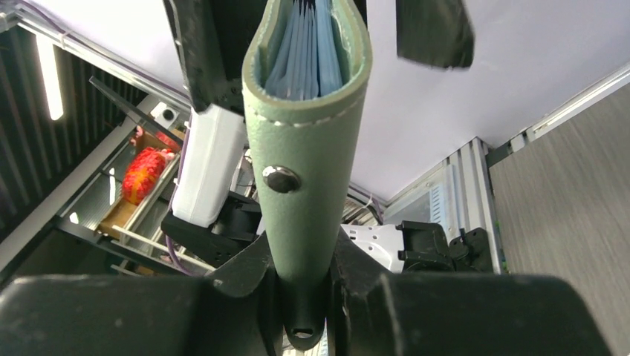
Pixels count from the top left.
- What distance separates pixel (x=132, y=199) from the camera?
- About 354.7 cm.
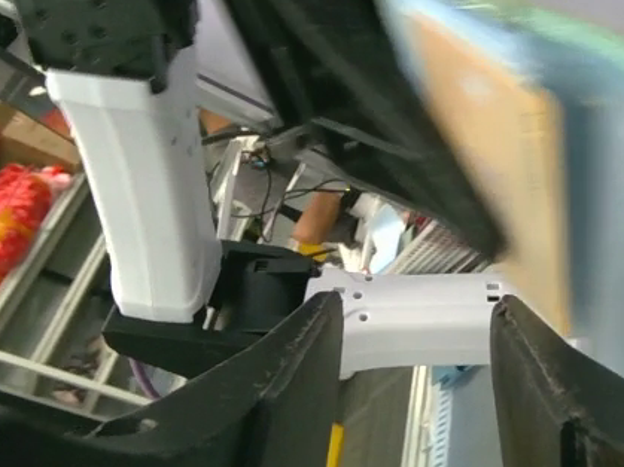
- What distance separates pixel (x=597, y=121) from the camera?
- About 11.0 cm.
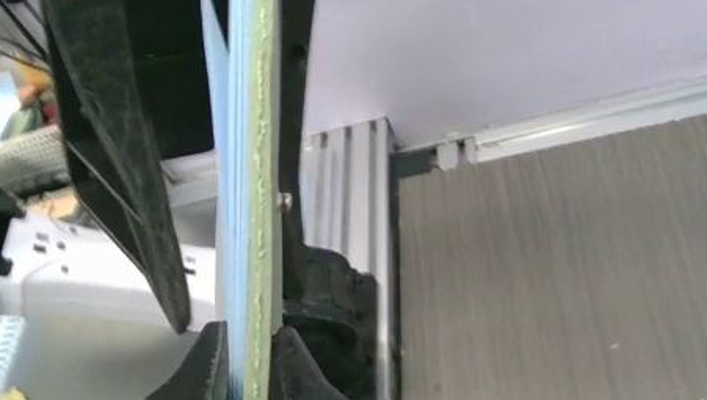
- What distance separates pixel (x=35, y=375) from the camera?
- About 71.9 cm.
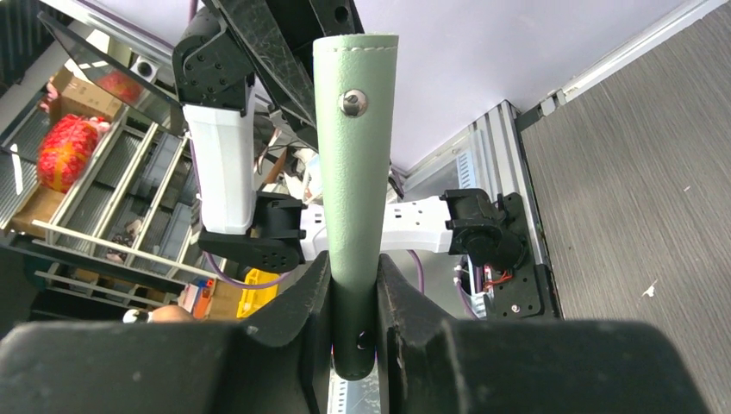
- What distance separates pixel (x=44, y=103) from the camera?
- About 335.4 cm.
